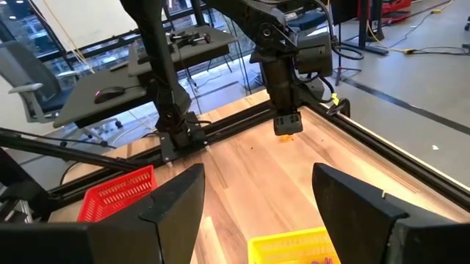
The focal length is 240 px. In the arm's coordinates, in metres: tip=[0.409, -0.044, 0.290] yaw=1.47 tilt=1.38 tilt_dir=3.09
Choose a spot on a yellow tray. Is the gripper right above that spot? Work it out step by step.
Yellow tray: pixel (302, 246)
Going straight down, the gripper lands: below the image
Gap right in the image: about 0.018 m
Gap up in the image: about 0.120 m
Image right, in the arm's axes = (cos(yaw), sin(yaw)) = (cos(1.47), sin(1.47)) = (0.101, 0.995)
Image up, in the arm's axes = (-sin(yaw), cos(yaw)) = (-0.995, 0.101)
Move = gap right * image right + gap up * image up = 0.018 * (0.101, 0.995) + 0.120 * (-0.995, 0.101) = (-0.118, 0.030) m
New position = tip + move = (0.409, -0.044) + (-0.118, 0.030) = (0.291, -0.014) m
Length of the move = sqrt((-0.118)^2 + 0.030^2) = 0.122 m
Lined up (within 0.02 m)? 0.122 >= 0.02, so no
